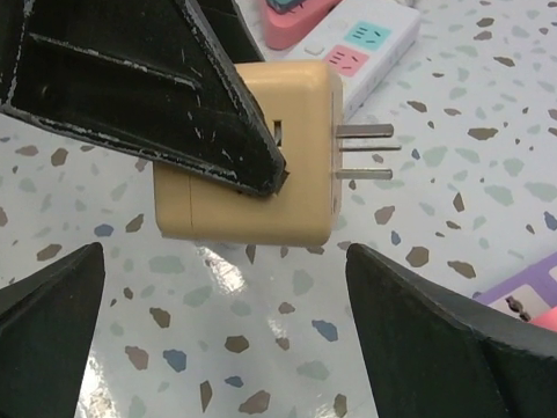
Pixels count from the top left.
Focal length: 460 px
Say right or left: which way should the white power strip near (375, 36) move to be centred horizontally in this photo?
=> left
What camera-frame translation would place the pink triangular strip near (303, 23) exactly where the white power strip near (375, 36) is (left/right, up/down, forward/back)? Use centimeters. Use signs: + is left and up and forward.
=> [-6.1, -2.4, -3.2]
